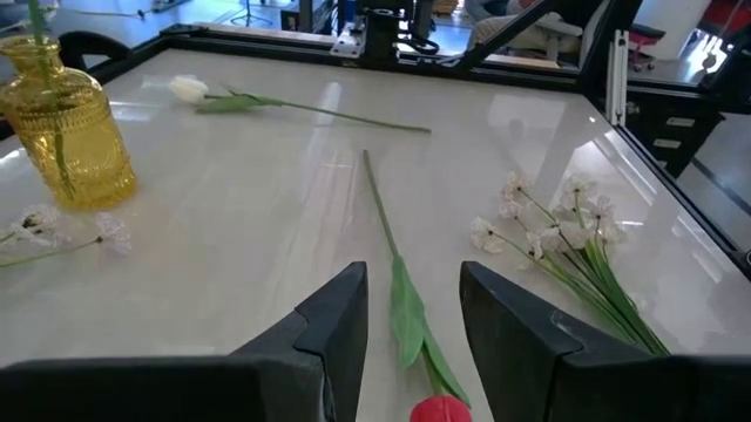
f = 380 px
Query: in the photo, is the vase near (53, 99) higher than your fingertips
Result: Yes.
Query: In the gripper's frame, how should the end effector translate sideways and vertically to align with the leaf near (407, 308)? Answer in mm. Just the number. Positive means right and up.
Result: [8, -89]
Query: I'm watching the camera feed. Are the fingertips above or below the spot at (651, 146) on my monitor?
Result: Below.
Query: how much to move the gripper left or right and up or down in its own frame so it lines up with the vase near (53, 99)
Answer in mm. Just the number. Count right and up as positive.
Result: [-244, 41]
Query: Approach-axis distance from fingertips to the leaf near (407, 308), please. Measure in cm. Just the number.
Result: 11.8
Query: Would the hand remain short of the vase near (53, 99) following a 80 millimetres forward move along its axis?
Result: Yes.
